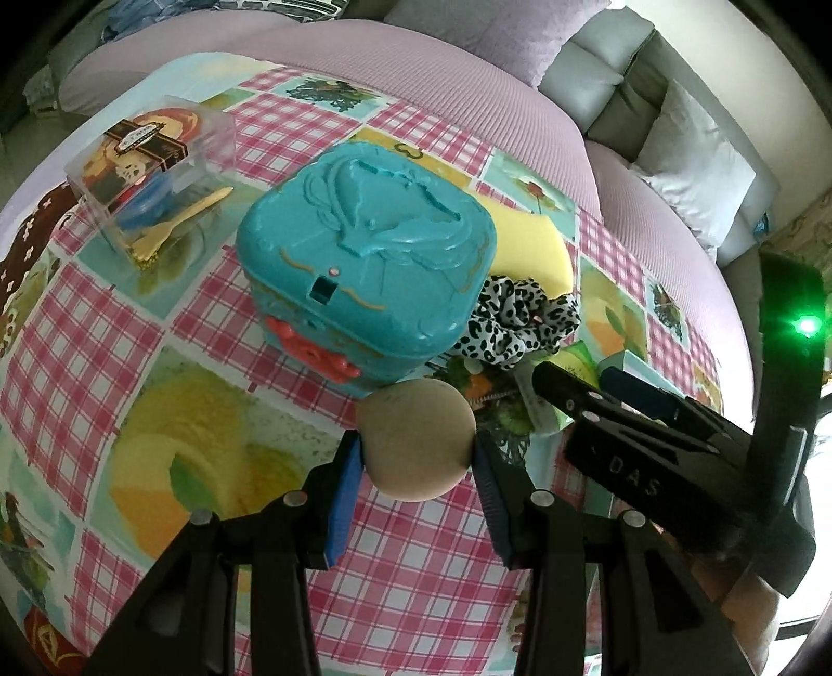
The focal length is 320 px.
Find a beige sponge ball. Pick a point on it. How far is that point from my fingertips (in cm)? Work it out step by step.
Where the fingertips would meet: pixel (414, 441), depth ≈ 13.1 cm
Beige sponge ball: pixel (416, 440), depth ≈ 11.2 cm
Ahead = object depth − fingertip depth = 11.2 − 13.1 = -1.9 cm
Right of the fingertips ≈ 0.1 cm
Down from the fingertips ≈ -0.5 cm
Straight-line distance = √(ahead² + right² + down²) = √((-1.9)² + 0.1² + (-0.5)²) = 2.0 cm
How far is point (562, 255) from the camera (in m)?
0.21
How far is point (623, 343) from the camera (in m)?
0.26
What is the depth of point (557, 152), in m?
0.39
